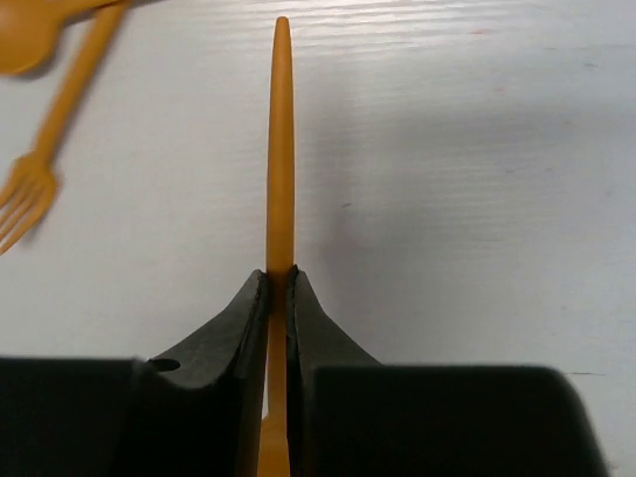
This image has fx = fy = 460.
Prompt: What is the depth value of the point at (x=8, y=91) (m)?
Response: about 0.199 m

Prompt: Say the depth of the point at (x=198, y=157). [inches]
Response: about 7.8 in

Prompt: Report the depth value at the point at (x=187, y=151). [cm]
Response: about 19.7 cm

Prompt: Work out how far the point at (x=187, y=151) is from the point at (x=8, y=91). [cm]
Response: about 8.8 cm

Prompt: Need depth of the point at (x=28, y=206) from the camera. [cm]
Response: about 21.5 cm

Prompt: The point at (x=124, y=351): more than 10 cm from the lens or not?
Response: yes

